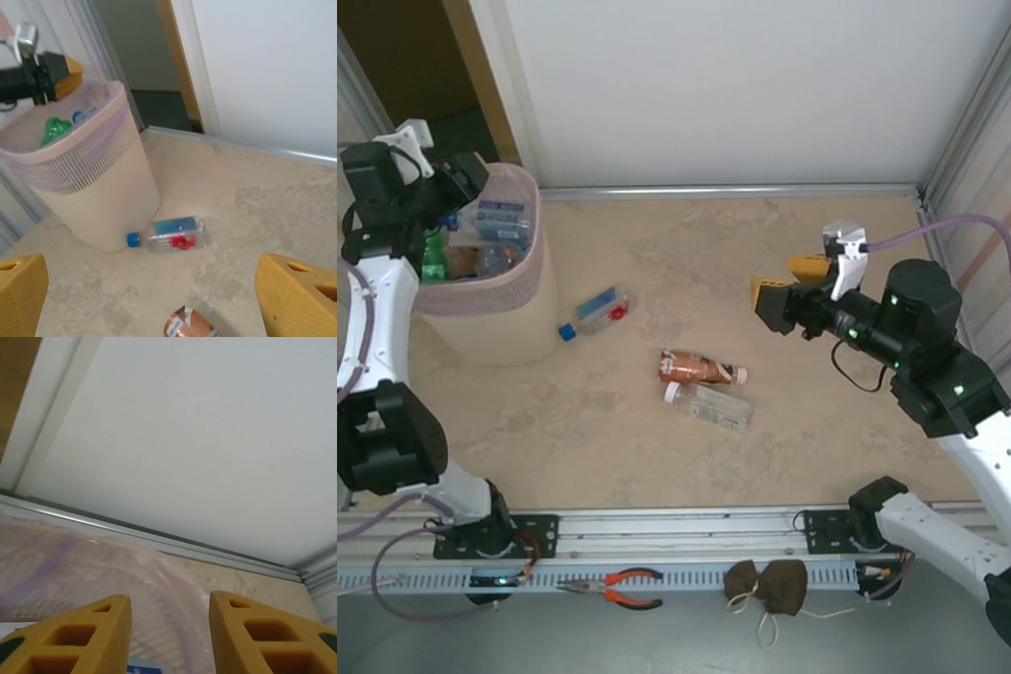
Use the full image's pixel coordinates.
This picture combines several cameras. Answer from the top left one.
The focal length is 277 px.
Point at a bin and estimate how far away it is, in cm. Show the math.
Position in the image: (102, 190)
Endpoints: (46, 203), (134, 125)
Apparent size = sqrt((134 - 46)^2 + (203 - 125)^2) = 118 px
Physical size ≈ 23.6 cm
Depth = focal length * physical size / apparent size = 277 * 23.6 / 118 = 55.4 cm
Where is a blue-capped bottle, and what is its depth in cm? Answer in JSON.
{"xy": [168, 235], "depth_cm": 54.4}
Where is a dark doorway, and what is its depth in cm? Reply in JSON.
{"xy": [137, 49], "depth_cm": 294.6}
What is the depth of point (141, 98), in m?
3.305
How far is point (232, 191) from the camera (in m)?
0.637
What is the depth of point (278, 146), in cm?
74.1
